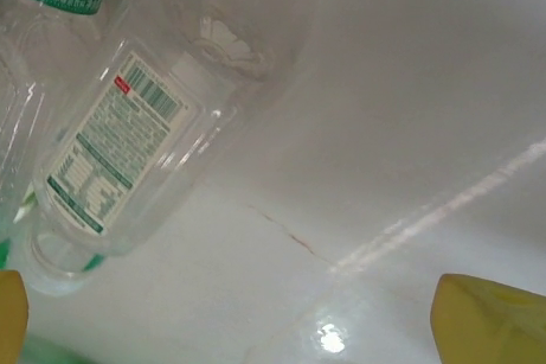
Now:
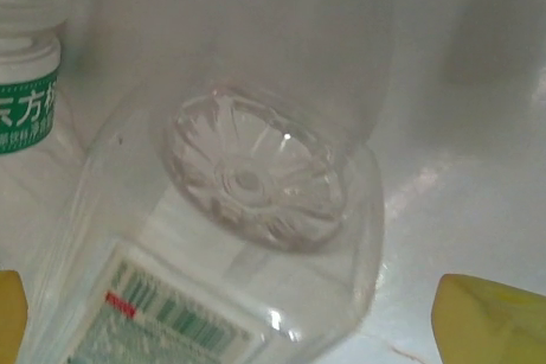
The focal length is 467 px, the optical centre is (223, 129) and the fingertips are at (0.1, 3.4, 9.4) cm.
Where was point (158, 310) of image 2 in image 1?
[142, 88]
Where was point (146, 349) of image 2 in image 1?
[129, 119]
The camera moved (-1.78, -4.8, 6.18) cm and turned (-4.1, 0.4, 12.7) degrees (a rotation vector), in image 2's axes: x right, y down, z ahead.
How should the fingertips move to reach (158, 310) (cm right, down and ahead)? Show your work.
In image 1: (142, 88)
Lens distortion: small
Corrected for the turn = (142, 88) rotated by (4.1, -0.4, -12.7) degrees = (127, 74)
Shift in y = 74 - 310 = -236 px
Pixels from centre = 74 - 129 = -55 px
Depth = (focal length * move down - pixels from centre * move ahead) / shift = (467 * (-4.8) - (-55) * 6.18) / (-236) = (-2241.6 - (-339.9)) / (-236) = -1901.7 / (-236) = 8.1 cm
Right of the camera = (x - centre x) * depth / focal length = (158 - 223) * 8.1 / 467 = -1.1 cm
Down from the camera = (y - centre y) * depth / focal length = (310 - 129) * 8.1 / 467 = 3.1 cm
Offset = (right, down, depth) - fingertips = (-1.1, 3.1, 8.1) - (0.1, 3.4, 9.4) = (-1.2, -0.3, -1.3) cm
If I closed now, would that point be between the fingertips? yes
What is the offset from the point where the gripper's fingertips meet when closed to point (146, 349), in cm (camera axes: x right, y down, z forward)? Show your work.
In image 1: (129, 119)
Lens distortion: small
Corrected for the turn = (129, 119) rotated by (4.1, -0.4, -12.7) degrees = (122, 107)
Shift in y = 107 - 349 = -242 px
Pixels from centre = 107 - 129 = -22 px
Depth = (focal length * move down - pixels from centre * move ahead) / shift = (467 * (-4.8) - (-22) * 6.18) / (-242) = (-2241.6 - (-135.96)) / (-242) = -2105.64 / (-242) = 8.7 cm
Right of the camera = (x - centre x) * depth / focal length = (146 - 223) * 8.7 / 467 = -1.4 cm
Down from the camera = (y - centre y) * depth / focal length = (349 - 129) * 8.7 / 467 = 4.1 cm
Offset = (right, down, depth) - fingertips = (-1.4, 4.1, 8.7) - (0.1, 3.4, 9.4) = (-1.5, 0.7, -0.7) cm
If I closed now, would that point be between the fingertips? yes
